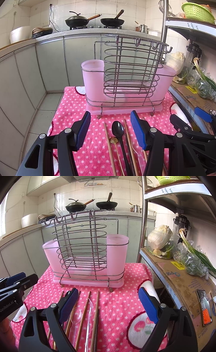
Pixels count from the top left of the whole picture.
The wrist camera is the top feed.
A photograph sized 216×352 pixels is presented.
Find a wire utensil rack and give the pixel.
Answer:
[126, 72]

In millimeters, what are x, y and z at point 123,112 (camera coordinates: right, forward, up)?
(48, 276, -76)

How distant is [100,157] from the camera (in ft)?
0.596

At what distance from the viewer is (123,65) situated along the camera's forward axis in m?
1.053

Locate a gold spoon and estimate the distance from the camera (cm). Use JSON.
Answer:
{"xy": [114, 141], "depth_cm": 22.1}

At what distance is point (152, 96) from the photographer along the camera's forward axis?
28.3 centimetres

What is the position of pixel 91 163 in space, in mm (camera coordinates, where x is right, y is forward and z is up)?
(-41, 165, -182)

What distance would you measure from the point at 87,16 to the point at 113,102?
1.477 meters

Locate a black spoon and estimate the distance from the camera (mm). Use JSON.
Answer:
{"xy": [118, 130], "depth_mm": 244}

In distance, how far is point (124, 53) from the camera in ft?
3.209

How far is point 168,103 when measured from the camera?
0.343 m

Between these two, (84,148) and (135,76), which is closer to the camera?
(84,148)

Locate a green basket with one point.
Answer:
(197, 12)

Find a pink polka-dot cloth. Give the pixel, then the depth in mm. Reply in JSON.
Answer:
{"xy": [76, 108], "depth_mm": 317}

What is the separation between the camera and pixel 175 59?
0.426 meters

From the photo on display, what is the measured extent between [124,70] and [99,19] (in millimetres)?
935

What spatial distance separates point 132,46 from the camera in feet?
3.051

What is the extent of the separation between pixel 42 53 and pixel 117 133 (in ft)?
3.646

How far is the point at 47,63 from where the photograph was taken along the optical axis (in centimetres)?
89.1

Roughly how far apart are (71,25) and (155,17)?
1183 millimetres

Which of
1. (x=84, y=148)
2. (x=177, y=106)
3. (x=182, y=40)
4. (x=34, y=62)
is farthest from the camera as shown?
(x=34, y=62)

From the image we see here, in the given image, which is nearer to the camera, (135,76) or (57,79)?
(57,79)
